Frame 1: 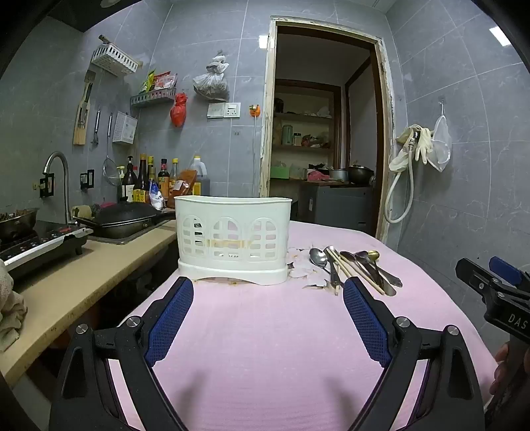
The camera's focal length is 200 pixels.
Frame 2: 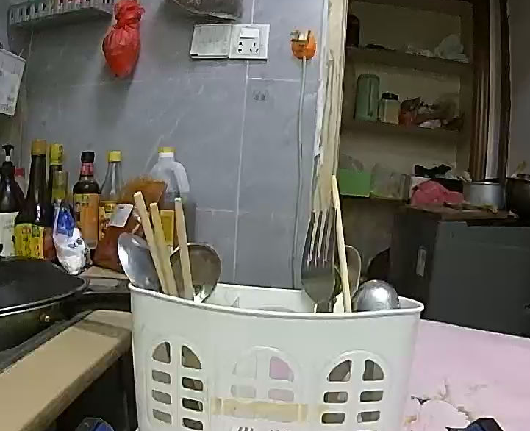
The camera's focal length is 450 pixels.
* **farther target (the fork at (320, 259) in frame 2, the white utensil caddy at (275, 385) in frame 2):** the fork
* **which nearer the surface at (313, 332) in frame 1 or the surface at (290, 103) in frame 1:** the surface at (313, 332) in frame 1
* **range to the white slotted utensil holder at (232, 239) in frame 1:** 29.2 centimeters
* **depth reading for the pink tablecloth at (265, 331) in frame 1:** 19.9 centimeters
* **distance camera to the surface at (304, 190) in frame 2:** 98.5 centimeters
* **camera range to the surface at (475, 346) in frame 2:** 53.1 centimeters
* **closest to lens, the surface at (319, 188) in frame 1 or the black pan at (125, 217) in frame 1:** the black pan at (125, 217) in frame 1
